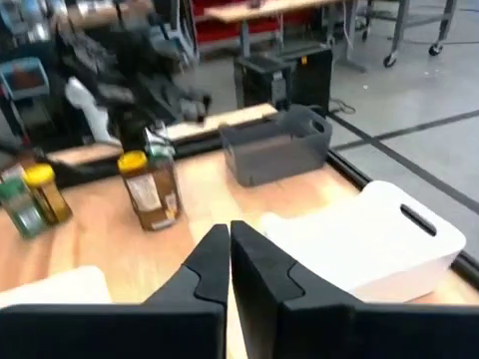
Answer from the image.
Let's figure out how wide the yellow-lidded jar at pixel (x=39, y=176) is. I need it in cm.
4.0
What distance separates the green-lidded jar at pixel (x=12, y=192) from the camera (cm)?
52.8
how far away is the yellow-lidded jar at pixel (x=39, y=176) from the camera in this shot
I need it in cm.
55.0
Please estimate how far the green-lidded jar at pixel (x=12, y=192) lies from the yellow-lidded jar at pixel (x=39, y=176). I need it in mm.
49
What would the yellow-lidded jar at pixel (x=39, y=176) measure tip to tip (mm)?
111
